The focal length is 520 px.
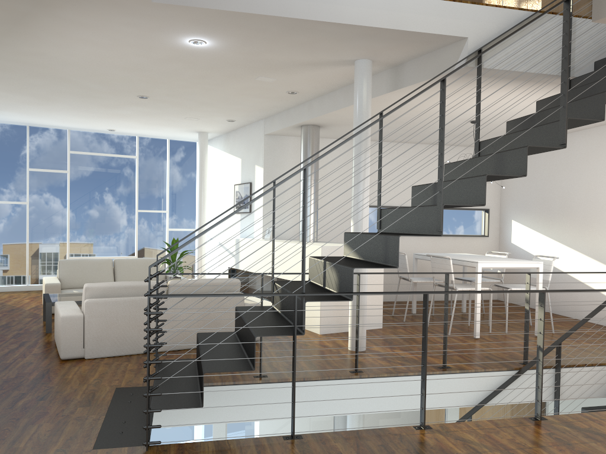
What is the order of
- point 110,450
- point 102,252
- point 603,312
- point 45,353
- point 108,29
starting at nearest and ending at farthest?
1. point 110,450
2. point 108,29
3. point 45,353
4. point 603,312
5. point 102,252

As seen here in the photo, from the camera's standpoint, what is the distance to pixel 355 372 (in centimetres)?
372

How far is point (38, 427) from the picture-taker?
264 cm

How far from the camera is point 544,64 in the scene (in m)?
3.90

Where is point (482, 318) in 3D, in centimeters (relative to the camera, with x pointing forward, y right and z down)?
(602, 205, 90)

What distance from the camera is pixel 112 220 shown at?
8262 mm

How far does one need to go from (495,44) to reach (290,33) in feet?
5.03

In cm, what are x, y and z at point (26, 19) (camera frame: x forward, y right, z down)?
(357, -188, -151)

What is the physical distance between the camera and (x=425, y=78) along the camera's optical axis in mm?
4138

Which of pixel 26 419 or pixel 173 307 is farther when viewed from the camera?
pixel 173 307

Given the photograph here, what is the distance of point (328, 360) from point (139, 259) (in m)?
3.68

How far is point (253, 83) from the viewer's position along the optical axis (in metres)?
5.07

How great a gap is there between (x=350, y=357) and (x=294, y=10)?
2.58 metres

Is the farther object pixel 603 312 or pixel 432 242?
pixel 432 242

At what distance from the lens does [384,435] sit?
8.58ft

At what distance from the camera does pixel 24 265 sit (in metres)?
7.68

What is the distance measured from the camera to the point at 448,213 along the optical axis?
24.7 ft

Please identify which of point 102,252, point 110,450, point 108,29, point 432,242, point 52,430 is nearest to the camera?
point 110,450

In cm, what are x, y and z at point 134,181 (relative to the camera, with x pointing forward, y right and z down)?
(841, -270, -95)

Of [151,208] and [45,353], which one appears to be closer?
[45,353]

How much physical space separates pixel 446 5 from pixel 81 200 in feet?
20.5

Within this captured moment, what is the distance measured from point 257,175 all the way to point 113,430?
15.5ft

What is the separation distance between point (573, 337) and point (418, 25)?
336 cm
